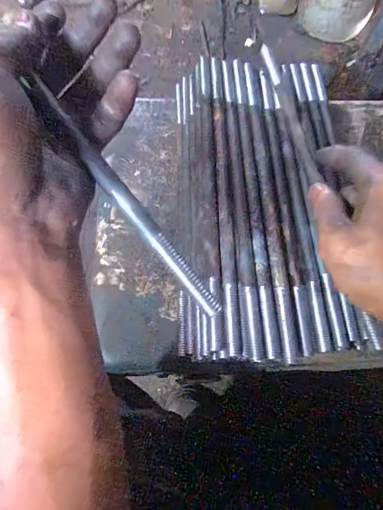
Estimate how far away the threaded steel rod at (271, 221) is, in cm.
31.0
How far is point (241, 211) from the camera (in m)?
0.297
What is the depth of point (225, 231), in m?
0.296
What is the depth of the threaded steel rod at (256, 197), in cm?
30.3
